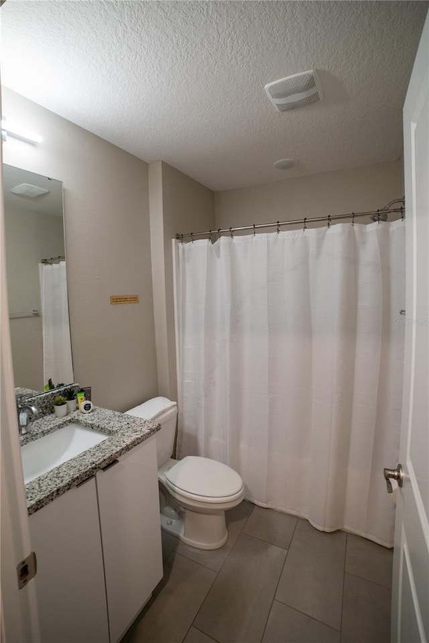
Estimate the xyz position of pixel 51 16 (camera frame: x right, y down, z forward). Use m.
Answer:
(-0.56, -1.04, 0.95)

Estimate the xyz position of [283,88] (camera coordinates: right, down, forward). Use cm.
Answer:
(32, -109, 130)

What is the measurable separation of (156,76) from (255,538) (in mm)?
2524

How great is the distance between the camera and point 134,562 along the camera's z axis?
1.22 meters

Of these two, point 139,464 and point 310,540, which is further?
point 310,540

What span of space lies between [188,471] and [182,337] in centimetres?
92

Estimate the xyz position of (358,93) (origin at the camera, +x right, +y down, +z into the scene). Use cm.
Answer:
(70, -111, 135)

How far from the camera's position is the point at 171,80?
1246 mm

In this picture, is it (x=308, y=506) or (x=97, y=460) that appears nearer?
(x=97, y=460)

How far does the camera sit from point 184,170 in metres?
2.17

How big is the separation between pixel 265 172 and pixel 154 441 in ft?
6.94

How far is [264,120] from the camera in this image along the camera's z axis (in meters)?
1.54

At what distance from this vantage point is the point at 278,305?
6.03ft

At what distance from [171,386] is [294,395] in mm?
925

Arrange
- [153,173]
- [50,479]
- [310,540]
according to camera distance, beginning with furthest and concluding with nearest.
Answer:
[153,173]
[310,540]
[50,479]

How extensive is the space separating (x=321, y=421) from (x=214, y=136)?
1881 mm

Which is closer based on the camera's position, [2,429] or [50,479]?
[2,429]

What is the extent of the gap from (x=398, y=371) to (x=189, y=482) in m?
1.35

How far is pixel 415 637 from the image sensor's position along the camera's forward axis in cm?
67

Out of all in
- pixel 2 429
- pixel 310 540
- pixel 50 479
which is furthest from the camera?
pixel 310 540

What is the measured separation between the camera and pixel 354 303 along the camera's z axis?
163 centimetres

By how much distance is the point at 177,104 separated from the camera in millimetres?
1405

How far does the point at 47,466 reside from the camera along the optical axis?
1.23m
